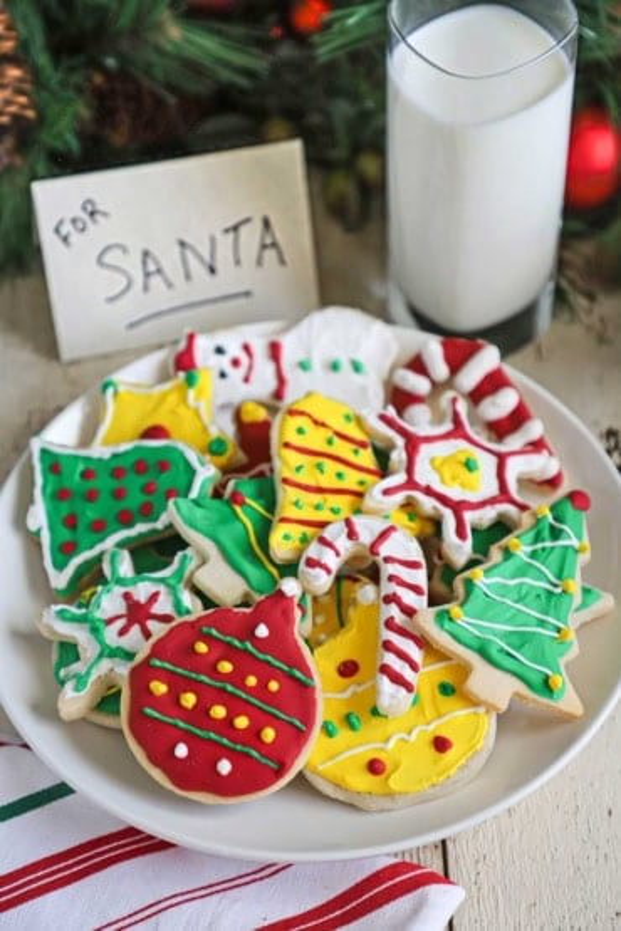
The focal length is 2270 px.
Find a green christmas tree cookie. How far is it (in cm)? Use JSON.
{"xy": [521, 611], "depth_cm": 83.8}
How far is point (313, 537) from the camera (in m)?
0.855
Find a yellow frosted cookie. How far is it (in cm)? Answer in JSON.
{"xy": [401, 740], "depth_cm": 81.4}
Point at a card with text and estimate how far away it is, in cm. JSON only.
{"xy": [177, 247], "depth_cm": 98.8}
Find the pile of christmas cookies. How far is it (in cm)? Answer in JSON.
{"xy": [314, 564], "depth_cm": 84.0}
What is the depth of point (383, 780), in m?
0.807
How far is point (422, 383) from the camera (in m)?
0.924
